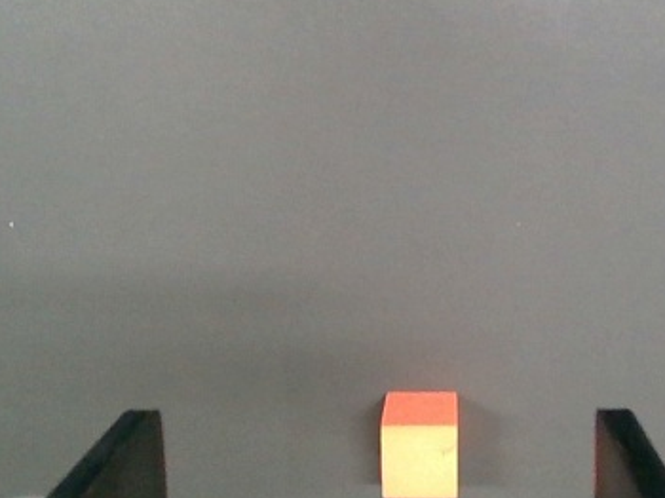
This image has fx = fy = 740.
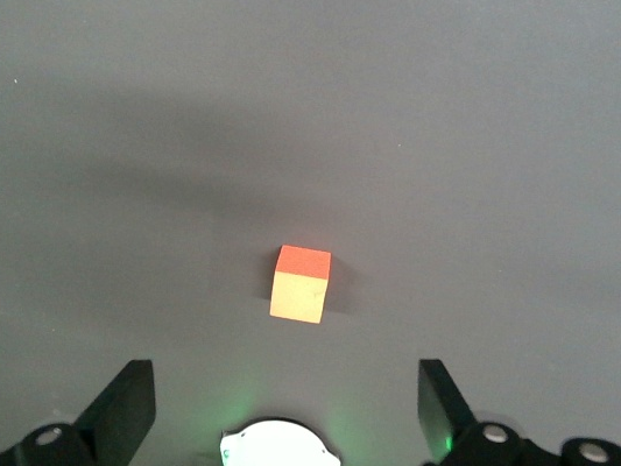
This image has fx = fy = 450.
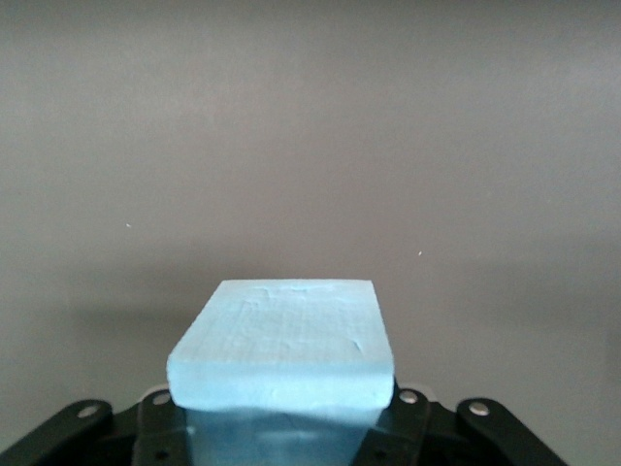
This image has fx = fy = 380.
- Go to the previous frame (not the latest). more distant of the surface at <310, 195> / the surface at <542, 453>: The surface at <310, 195>.
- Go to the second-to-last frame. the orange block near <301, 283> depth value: 50.6 cm.
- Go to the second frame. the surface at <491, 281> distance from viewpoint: 54.9 cm.
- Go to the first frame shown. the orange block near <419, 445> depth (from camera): 58.8 cm.
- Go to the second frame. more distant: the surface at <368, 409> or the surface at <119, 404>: The surface at <368, 409>.
